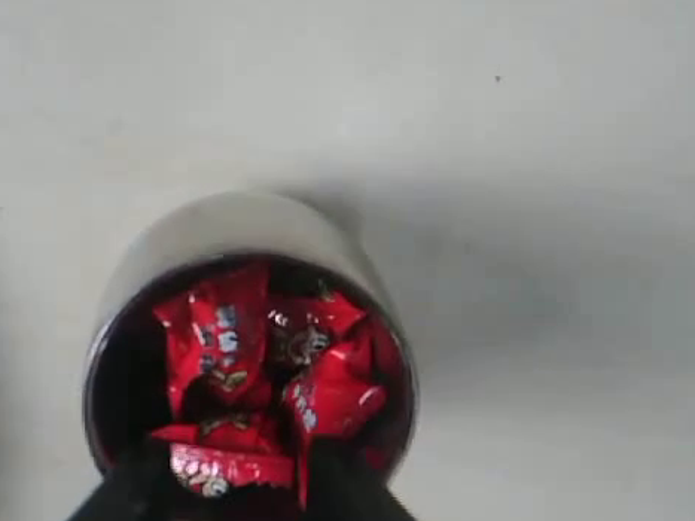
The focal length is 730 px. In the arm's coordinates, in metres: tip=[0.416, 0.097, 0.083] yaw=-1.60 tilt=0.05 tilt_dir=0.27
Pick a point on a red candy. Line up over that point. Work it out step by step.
Red candy: at (215, 325)
Where the gripper would land: (241, 397)
Gap right in the picture ~ -0.005 m
Gap up in the picture ~ 0.016 m
Picture right, in the arm's axes = (cos(yaw), sin(yaw)) = (cos(-1.60), sin(-1.60)) = (-0.029, -1.000)
Picture up, in the arm's axes = (-sin(yaw), cos(yaw)) = (1.000, -0.029)
Move = gap right * picture right + gap up * picture up = -0.005 * (-0.029, -1.000) + 0.016 * (1.000, -0.029) = (0.016, 0.005) m
Target = tip + move = (0.416, 0.097) + (0.016, 0.005) = (0.432, 0.102) m
Length of the move = sqrt(0.016**2 + 0.005**2) = 0.017 m
Lined up to begin with (within 0.02 m)? 0.017 < 0.02, so yes
